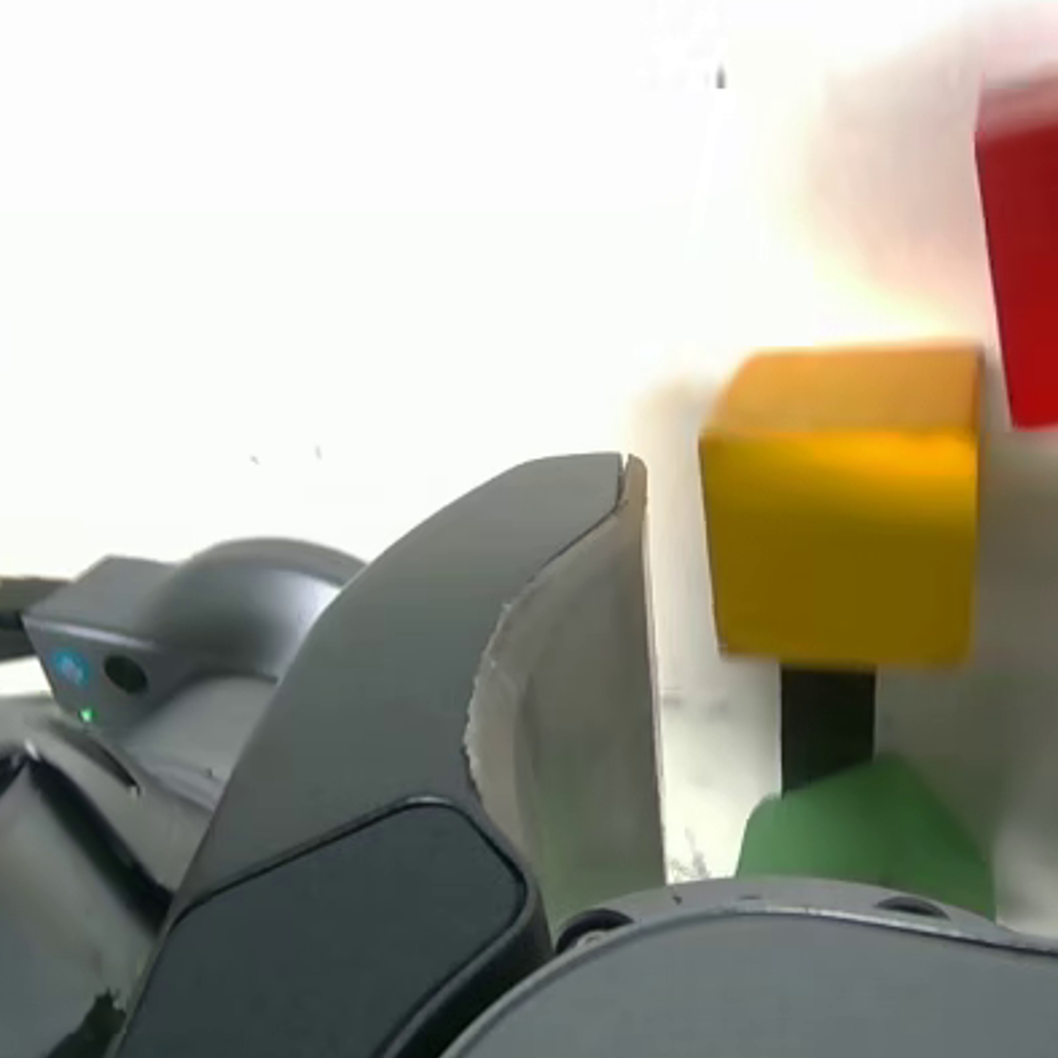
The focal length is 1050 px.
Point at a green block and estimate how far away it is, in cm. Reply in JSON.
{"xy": [860, 828], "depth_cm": 21.1}
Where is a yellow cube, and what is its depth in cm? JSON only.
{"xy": [841, 455], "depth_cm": 15.0}
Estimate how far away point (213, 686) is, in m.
0.233
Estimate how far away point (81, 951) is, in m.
0.176
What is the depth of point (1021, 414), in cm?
14.2
